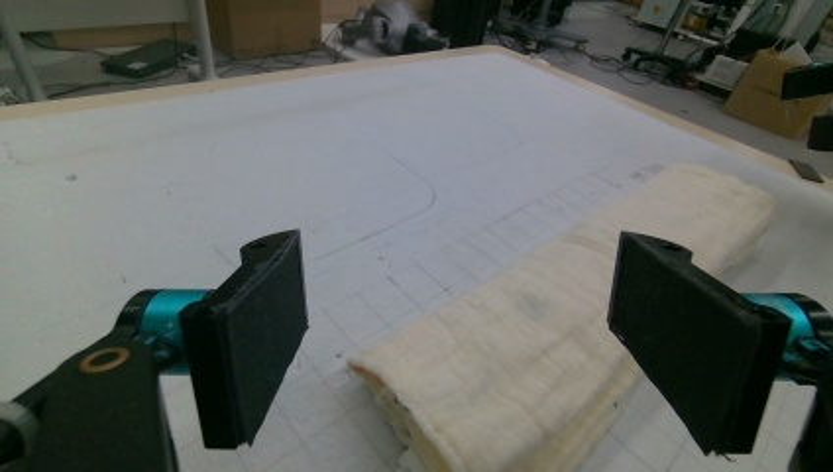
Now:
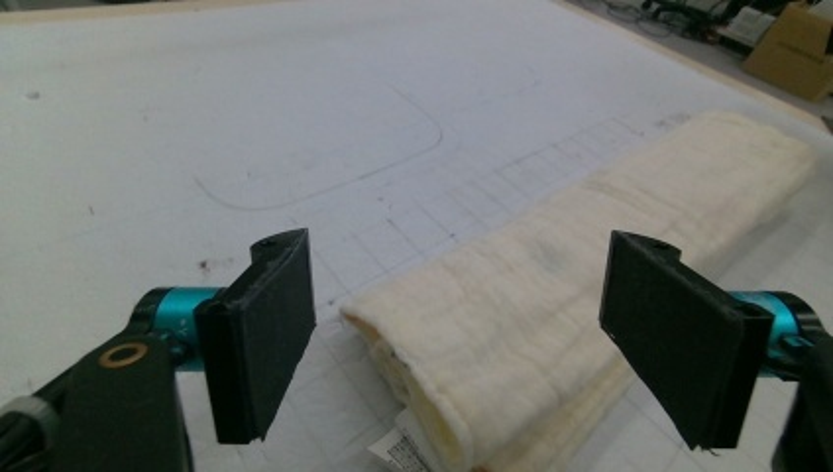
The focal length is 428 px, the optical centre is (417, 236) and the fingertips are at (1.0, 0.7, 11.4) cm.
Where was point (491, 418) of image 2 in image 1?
[483, 453]
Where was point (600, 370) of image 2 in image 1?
[582, 408]
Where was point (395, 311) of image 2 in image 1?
[396, 361]
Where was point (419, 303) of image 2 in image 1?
[417, 353]
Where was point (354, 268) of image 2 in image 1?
[359, 323]
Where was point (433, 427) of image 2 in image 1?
[432, 465]
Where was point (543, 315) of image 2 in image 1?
[528, 360]
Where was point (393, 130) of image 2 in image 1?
[391, 194]
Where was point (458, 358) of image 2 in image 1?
[453, 402]
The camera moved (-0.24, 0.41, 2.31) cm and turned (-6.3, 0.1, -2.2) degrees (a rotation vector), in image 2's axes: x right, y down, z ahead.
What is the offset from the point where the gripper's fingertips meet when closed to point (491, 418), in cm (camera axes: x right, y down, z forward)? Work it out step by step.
Match in image 1: (483, 453)
Lens distortion: small
Corrected for the turn = (483, 453) rotated by (6.3, -0.1, 2.2) degrees = (472, 399)
Disparity in x = 472 - 491 = -19 px
Pixels from centre = 472 - 417 = 55 px
Depth = (focal length * move right - pixels from centre * move ahead) / disparity = (428 * (-0.24) - 55 * 2.31) / (-19) = (-102.72 - 127.05) / (-19) = -229.77 / (-19) = 12.1 cm
Right of the camera = (x - centre x) * depth / focal length = (491 - 417) * 12.1 / 428 = 2.1 cm
Down from the camera = (y - centre y) * depth / focal length = (418 - 236) * 12.1 / 428 = 5.1 cm
Offset = (right, down, depth) - fingertips = (2.1, 5.1, 12.1) - (1.0, 0.7, 11.4) = (1.1, 4.4, 0.7) cm
Between the fingers? no
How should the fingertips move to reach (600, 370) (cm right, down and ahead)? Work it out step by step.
Match in image 1: (582, 408)
Lens distortion: small
Corrected for the turn = (582, 408) rotated by (6.3, -0.1, 2.2) degrees = (569, 361)
Disparity in x = 569 - 600 = -31 px
Pixels from centre = 569 - 417 = 152 px
Depth = (focal length * move right - pixels from centre * move ahead) / disparity = (428 * (-0.24) - 152 * 2.31) / (-31) = (-102.72 - 351.12) / (-31) = -453.84 / (-31) = 14.6 cm
Right of the camera = (x - centre x) * depth / focal length = (600 - 417) * 14.6 / 428 = 6.2 cm
Down from the camera = (y - centre y) * depth / focal length = (370 - 236) * 14.6 / 428 = 4.6 cm
Offset = (right, down, depth) - fingertips = (6.2, 4.6, 14.6) - (1.0, 0.7, 11.4) = (5.2, 3.9, 3.2) cm
Between the fingers? no
